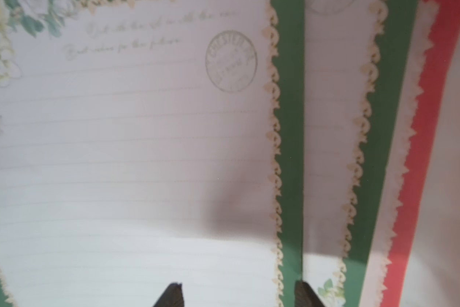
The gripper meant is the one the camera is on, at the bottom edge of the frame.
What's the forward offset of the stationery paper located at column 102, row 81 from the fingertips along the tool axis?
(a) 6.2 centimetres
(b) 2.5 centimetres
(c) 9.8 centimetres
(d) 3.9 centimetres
d
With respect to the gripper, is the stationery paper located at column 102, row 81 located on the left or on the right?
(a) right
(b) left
b
